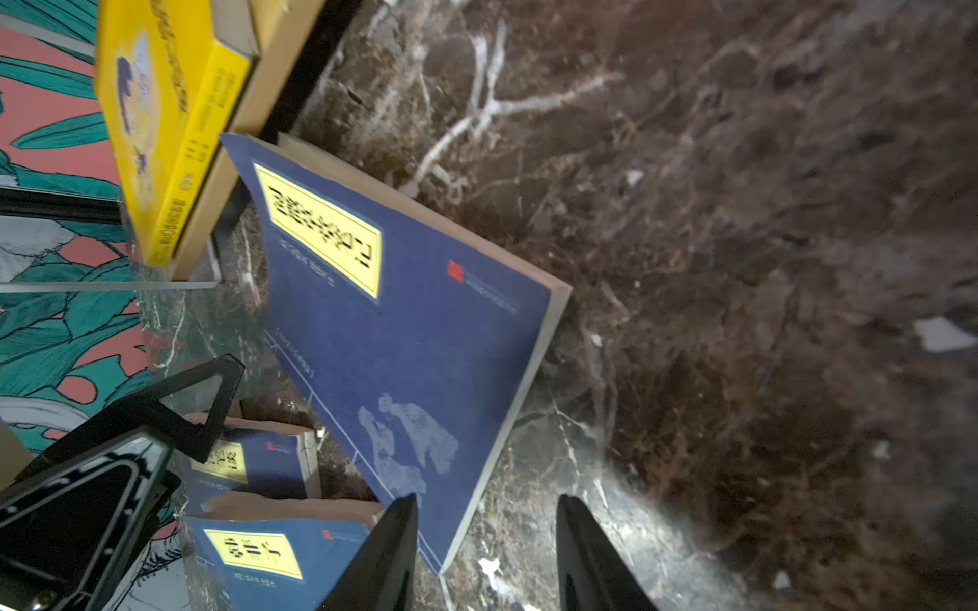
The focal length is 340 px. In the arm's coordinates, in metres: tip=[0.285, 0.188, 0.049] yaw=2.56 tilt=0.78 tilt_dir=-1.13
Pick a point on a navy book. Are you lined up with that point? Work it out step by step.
Navy book: pixel (403, 339)
Where the gripper would land, going straight down: (544, 461)
Offset right in the picture ≈ -0.057 m
Offset up in the picture ≈ 0.036 m
Picture right, in the arm's axes = (cos(yaw), sin(yaw)) = (cos(2.56), sin(2.56)) = (-0.836, 0.549)
Picture up, in the arm's axes = (-sin(yaw), cos(yaw)) = (-0.549, -0.836)
Move = offset right × picture right + offset up × picture up = -0.057 × (-0.836, 0.549) + 0.036 × (-0.549, -0.836) = (0.028, -0.061) m
Target = tip + move = (0.285, 0.188) + (0.028, -0.061) = (0.313, 0.127) m
Length of the move = √(0.028² + (-0.061)²) = 0.067 m
Lined up (within 0.02 m)? 0.067 ≥ 0.02, so no
